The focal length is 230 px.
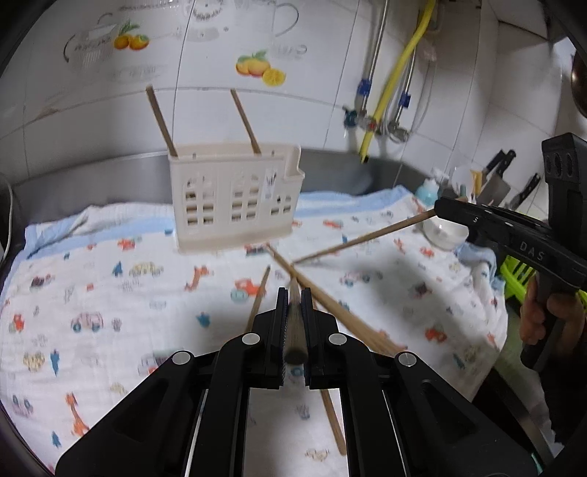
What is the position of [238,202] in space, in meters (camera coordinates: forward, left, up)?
(0.293, 0.076, 0.047)

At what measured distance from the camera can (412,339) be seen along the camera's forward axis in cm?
24.9

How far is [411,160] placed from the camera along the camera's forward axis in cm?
62.3

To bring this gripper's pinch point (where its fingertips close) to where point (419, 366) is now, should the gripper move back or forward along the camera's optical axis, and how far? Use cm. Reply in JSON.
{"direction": "back", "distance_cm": 7.1}

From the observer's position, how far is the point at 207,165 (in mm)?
240

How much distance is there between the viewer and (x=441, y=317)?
286 millimetres

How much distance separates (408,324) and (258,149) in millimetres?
334

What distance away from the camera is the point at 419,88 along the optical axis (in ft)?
1.666

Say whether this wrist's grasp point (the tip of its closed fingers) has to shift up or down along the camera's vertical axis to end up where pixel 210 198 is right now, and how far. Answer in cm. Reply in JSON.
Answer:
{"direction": "up", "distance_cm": 8.4}

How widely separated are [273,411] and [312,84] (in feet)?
1.723

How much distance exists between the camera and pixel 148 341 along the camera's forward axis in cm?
18.2

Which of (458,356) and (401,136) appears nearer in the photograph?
(458,356)

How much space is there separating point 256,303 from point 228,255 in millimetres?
93

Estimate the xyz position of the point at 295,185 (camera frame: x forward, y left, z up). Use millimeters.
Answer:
(330, 0, 78)

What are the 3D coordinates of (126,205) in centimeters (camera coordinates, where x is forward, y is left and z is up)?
(30.4, 28.9, 5.4)

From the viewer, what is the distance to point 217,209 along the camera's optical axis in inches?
11.19

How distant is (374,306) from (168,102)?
1.490 feet

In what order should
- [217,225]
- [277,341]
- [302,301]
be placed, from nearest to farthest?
1. [277,341]
2. [302,301]
3. [217,225]

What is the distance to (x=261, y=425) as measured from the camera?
147mm

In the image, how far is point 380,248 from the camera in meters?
0.408

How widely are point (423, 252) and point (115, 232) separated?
0.591 metres

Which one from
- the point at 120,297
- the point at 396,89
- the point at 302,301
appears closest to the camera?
the point at 302,301

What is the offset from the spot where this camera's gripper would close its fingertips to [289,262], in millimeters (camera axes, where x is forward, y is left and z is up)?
(201, 9, -1)

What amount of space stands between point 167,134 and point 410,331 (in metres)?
0.384

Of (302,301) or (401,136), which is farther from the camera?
(401,136)

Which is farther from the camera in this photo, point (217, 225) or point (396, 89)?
point (396, 89)

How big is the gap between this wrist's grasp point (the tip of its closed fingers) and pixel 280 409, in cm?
12.9
